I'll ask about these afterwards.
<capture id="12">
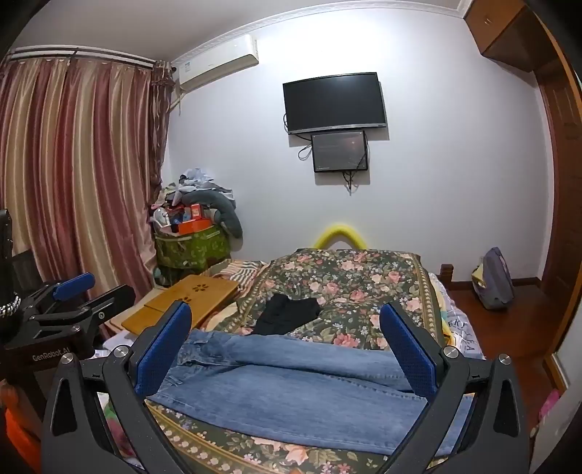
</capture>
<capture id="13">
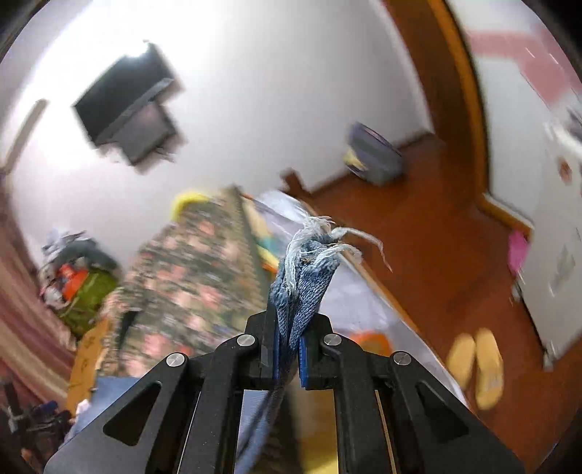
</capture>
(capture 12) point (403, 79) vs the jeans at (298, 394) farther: point (403, 79)
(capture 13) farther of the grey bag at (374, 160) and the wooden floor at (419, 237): grey bag
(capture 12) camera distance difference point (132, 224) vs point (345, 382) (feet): 4
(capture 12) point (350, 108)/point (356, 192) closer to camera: point (350, 108)
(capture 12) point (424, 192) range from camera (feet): 5
